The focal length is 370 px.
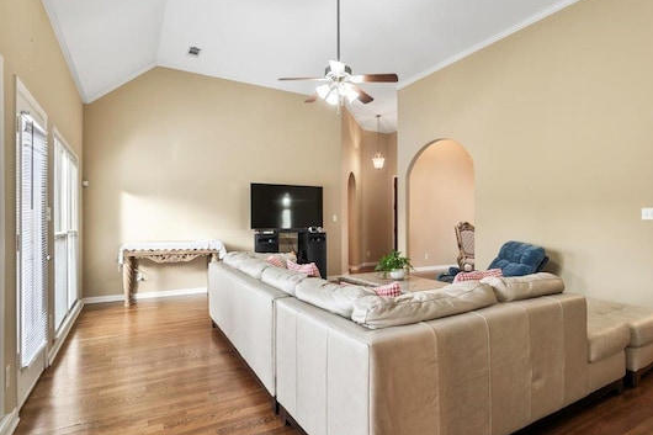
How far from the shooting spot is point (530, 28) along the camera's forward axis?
4.43 meters

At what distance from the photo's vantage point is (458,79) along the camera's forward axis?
5.41 m

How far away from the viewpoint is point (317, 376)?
179 cm

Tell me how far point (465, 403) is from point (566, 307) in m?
0.93

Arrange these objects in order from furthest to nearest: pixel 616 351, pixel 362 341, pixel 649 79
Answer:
pixel 649 79, pixel 616 351, pixel 362 341

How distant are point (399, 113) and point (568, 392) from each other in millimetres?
5214

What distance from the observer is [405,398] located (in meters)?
1.51

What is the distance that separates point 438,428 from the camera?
1.61 metres

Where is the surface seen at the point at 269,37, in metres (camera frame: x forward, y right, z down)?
(4.98, -0.76, -2.40)

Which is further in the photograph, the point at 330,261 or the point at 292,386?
the point at 330,261

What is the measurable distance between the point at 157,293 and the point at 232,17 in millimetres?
4115

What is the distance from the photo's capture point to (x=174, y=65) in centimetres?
597

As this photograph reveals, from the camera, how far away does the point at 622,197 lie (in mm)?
3661

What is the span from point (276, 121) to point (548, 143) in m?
4.40

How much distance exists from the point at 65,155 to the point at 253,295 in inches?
125

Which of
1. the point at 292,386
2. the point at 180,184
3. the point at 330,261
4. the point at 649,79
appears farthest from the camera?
the point at 330,261

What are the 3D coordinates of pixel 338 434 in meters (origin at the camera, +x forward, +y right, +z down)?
(1.63, 0.05, 0.95)

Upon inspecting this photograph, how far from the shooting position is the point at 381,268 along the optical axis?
4.51 m

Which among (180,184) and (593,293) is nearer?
(593,293)

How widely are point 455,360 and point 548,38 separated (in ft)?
13.9

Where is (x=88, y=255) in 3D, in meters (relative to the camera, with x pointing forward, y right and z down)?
(5.50, -3.46, 0.56)

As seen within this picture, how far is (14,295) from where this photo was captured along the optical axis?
7.58 feet

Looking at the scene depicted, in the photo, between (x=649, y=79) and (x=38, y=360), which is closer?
(x=38, y=360)
